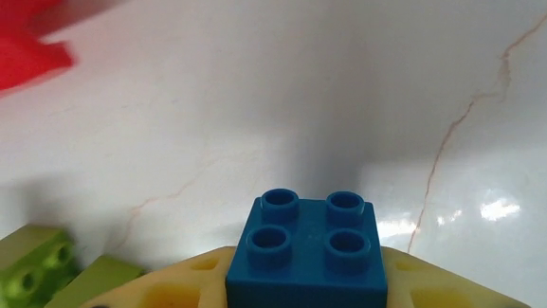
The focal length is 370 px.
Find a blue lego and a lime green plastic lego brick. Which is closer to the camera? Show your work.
Blue lego: pixel (306, 283), depth ≈ 6.8 cm
Lime green plastic lego brick: pixel (108, 272), depth ≈ 14.5 cm
Depths: 6.8 < 14.5
Closer: blue lego
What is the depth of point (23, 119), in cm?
14.1
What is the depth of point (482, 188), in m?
0.121
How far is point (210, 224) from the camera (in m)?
0.141
